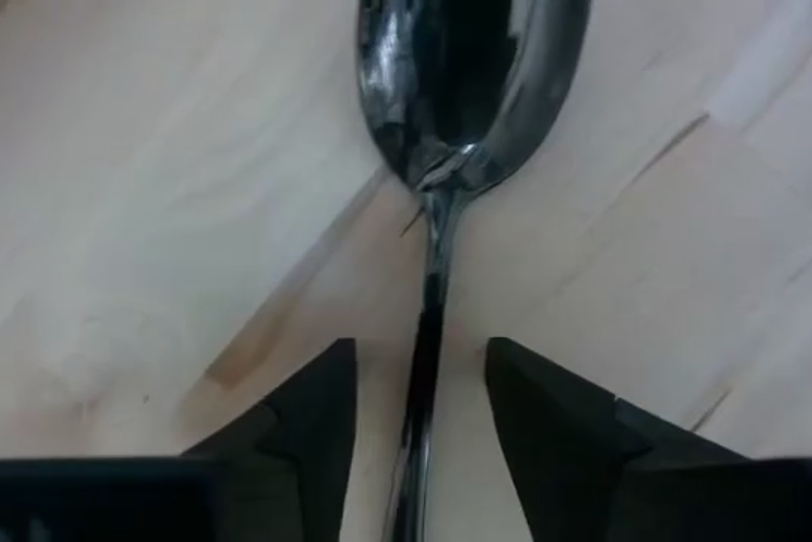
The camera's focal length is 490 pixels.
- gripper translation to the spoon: 0.01 m right; 0.06 m up; 0.00 m forward.
